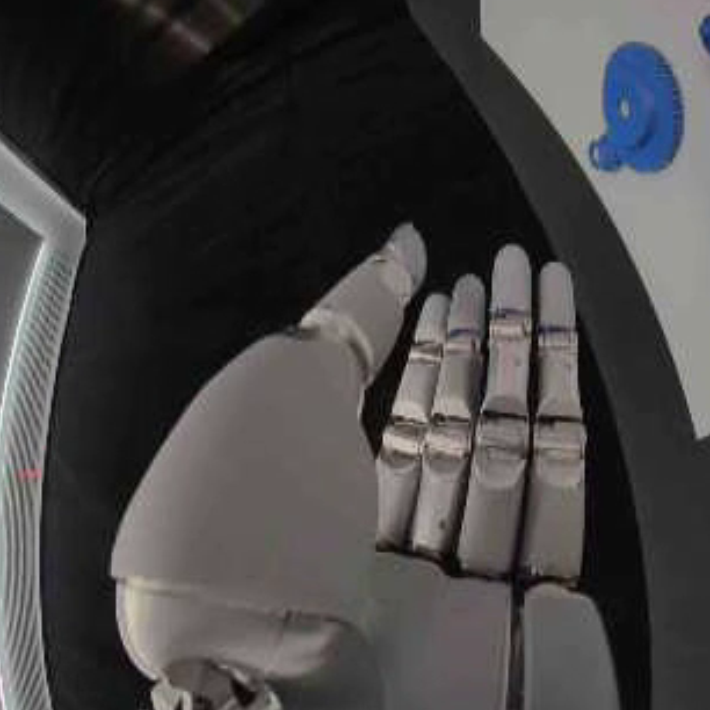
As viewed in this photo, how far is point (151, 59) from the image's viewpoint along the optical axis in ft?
2.848

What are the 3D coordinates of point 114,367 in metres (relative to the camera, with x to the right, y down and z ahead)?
(-0.902, 0.033, 0.983)

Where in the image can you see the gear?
(634,103)

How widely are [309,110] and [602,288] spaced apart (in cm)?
106.8

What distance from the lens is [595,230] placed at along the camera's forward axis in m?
0.218

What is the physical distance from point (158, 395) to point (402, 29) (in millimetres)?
1394

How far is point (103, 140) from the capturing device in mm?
1025

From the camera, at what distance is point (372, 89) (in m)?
0.942

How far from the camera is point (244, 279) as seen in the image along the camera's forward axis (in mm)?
902

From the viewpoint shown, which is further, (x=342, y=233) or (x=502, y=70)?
(x=342, y=233)

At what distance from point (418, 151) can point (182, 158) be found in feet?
3.244

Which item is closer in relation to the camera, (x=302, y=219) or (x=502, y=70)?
(x=502, y=70)

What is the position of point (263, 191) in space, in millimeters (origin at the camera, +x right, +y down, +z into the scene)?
(-298, -431, 961)

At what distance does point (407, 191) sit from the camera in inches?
32.50

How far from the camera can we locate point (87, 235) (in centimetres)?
126.6

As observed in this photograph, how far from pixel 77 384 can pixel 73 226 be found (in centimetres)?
69.2

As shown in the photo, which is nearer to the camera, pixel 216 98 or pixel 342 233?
pixel 342 233

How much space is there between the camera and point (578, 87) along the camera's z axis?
166 millimetres
